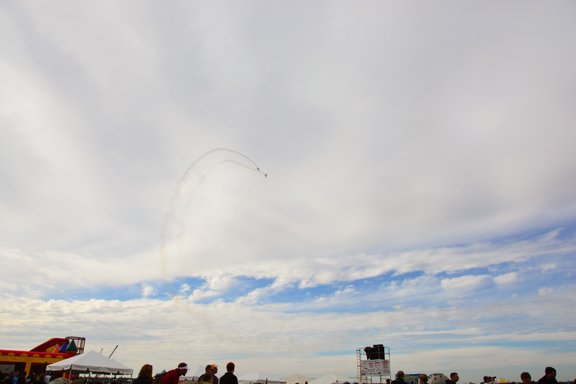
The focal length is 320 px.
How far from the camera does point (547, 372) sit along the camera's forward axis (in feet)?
28.3

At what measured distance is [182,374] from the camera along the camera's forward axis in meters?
8.27

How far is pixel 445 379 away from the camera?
9672mm

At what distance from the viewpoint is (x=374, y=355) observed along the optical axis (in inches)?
1459

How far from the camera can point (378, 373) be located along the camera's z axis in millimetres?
35812

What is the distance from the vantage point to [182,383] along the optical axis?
89.9 ft

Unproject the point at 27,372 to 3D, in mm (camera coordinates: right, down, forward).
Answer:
(-24799, 17232, 30234)

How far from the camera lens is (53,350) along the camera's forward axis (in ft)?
120

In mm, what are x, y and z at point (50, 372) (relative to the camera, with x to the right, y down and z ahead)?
(-25102, 19094, 33500)

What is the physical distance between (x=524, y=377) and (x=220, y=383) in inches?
330

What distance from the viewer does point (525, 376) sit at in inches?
348

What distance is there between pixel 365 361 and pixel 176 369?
35.5m

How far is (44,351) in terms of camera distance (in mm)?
36750

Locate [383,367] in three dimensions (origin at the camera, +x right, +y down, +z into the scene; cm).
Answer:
(1065, 1960, 3553)
